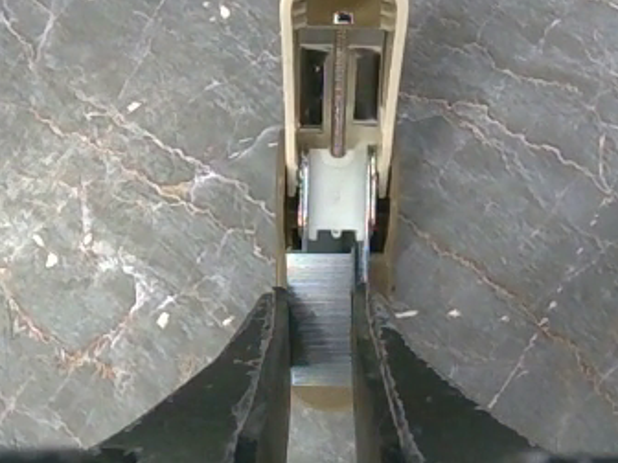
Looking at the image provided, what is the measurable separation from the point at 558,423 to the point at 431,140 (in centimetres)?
7.7

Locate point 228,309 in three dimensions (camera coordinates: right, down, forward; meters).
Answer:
(-0.020, 0.019, 0.198)

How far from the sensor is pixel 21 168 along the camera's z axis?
0.199 m

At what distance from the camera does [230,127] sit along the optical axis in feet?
0.650

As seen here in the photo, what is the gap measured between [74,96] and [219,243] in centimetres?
5.1

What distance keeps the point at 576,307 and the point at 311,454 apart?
0.247 ft

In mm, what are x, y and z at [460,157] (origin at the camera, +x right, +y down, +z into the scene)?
(38, -19, 197)

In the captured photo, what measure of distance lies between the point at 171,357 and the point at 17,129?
68 millimetres

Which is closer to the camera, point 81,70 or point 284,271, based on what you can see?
point 284,271

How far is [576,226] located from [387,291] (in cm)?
5.0

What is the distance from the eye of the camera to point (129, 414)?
7.81 inches

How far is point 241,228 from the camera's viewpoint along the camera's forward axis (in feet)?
0.650

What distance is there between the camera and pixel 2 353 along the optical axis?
199 mm

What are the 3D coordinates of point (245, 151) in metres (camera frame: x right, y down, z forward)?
(-0.016, -0.020, 0.198)

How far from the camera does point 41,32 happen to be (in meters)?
0.199

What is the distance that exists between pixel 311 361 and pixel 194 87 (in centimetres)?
8.0

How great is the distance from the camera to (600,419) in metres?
0.197

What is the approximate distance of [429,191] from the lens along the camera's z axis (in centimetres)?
19.7

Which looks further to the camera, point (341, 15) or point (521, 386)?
point (521, 386)

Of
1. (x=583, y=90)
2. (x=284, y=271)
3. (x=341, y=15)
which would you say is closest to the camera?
(x=341, y=15)

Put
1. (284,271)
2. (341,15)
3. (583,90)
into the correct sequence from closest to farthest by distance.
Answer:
(341,15) → (284,271) → (583,90)

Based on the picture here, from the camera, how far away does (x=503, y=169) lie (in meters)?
0.197

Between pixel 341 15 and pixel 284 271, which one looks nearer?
pixel 341 15
